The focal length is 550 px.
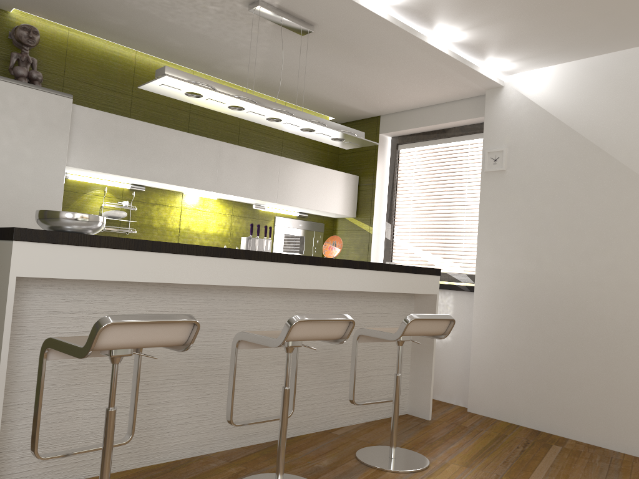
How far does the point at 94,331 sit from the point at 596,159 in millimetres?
3571

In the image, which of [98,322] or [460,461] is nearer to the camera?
[98,322]

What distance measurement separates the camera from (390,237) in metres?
5.59

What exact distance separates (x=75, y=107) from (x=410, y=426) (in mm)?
3210

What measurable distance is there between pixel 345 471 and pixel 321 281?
107 cm

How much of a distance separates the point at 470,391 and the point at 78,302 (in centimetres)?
318

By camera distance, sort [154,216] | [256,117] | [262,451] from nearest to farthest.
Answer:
[262,451] < [256,117] < [154,216]

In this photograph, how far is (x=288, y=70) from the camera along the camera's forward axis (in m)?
4.54

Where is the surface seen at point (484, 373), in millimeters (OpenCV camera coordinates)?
(1318, 1074, 4418)

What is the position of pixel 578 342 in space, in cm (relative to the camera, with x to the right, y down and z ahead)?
(184, 73, 392)

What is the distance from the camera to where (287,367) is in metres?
2.62

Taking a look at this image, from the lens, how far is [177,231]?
15.4 ft

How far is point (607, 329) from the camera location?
3.79m

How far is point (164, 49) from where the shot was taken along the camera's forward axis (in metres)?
4.27

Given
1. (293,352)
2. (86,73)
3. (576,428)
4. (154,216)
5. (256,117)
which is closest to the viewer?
(293,352)

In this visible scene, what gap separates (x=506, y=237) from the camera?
14.4ft

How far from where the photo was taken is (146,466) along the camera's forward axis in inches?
110

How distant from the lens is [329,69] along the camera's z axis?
444 cm

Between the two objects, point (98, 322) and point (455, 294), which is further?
point (455, 294)

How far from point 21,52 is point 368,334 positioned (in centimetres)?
298

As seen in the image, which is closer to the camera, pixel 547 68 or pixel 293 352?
pixel 293 352

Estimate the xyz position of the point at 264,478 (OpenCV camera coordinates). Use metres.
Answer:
(-0.27, 1.18, 2.73)

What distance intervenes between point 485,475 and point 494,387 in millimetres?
1404
